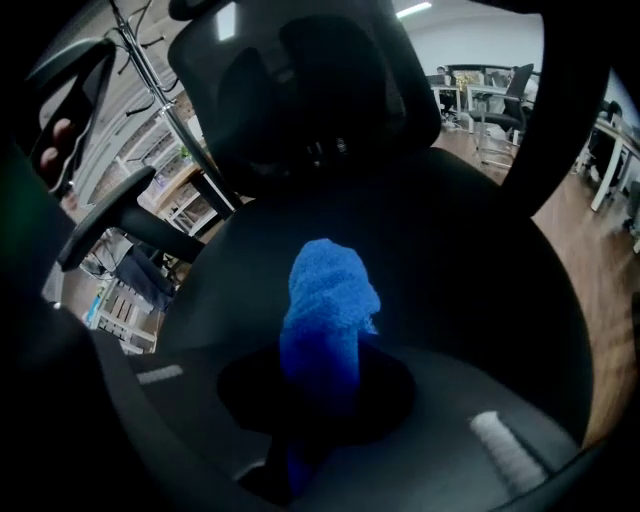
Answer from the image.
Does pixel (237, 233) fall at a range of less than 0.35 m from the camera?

yes

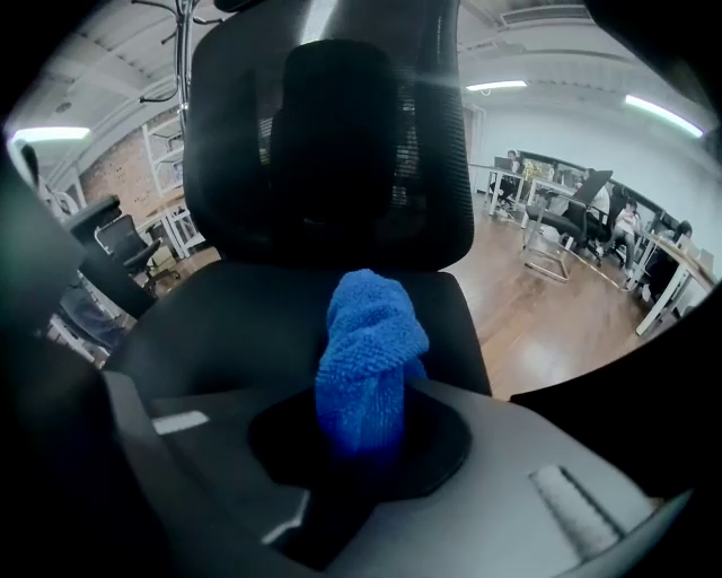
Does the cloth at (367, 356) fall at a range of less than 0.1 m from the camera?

yes

